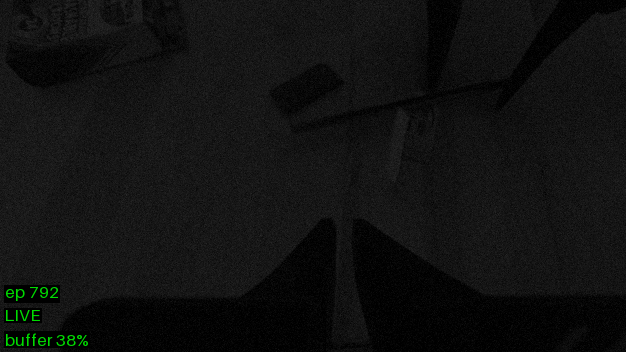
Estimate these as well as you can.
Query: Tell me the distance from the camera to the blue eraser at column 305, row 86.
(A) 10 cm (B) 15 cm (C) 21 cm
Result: C
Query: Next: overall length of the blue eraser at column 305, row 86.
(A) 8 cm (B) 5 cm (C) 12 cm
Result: B
